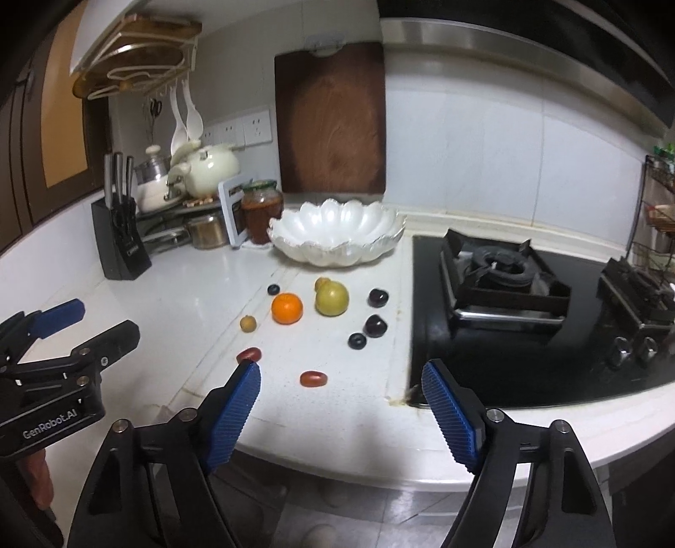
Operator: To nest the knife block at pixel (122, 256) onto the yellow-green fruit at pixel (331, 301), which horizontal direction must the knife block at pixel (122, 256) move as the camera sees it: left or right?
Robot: Right.
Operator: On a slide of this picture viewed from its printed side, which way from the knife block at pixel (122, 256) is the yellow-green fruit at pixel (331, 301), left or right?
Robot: Right.
